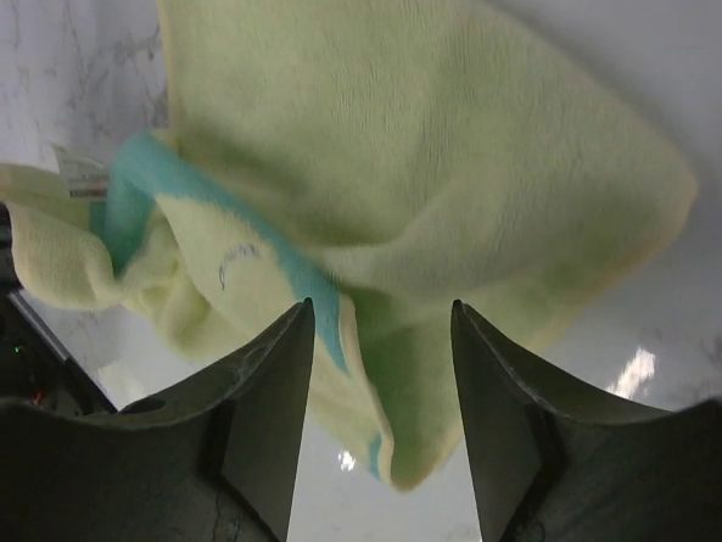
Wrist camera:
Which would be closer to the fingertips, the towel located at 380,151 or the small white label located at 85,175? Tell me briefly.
Pretty sure it's the towel.

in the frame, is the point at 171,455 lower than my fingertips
Yes.

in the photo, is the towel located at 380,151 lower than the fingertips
No.

